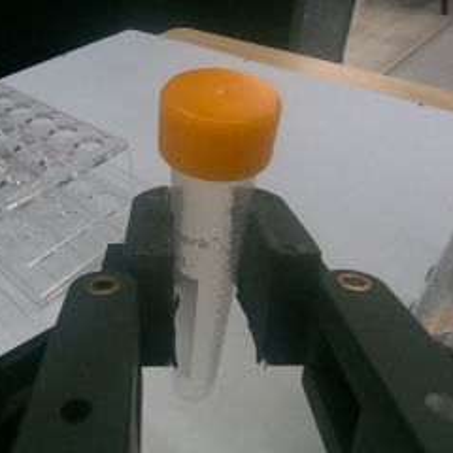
<question>what is distance of the orange screw cap to the camera</question>
<answer>2.5 inches</answer>
<question>Before I do anything, I need to know how wide the orange screw cap is.</question>
<answer>0.8 inches</answer>
